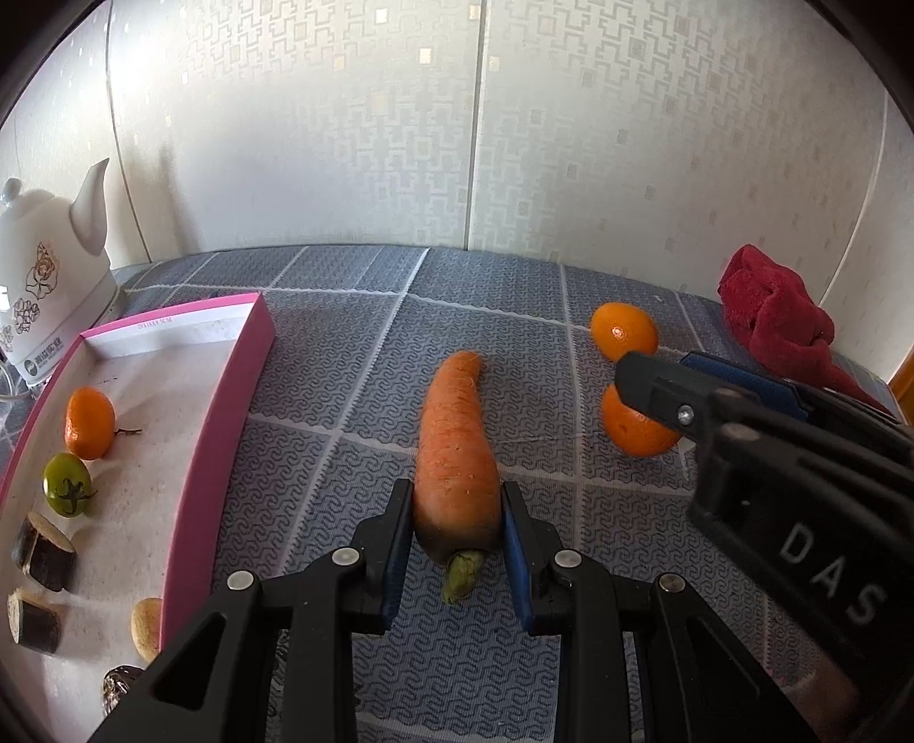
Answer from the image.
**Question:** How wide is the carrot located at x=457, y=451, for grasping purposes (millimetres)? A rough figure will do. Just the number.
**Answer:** 27

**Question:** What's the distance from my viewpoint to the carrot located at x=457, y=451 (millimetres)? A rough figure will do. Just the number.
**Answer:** 114

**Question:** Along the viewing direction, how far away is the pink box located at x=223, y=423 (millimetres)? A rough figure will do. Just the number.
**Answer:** 124

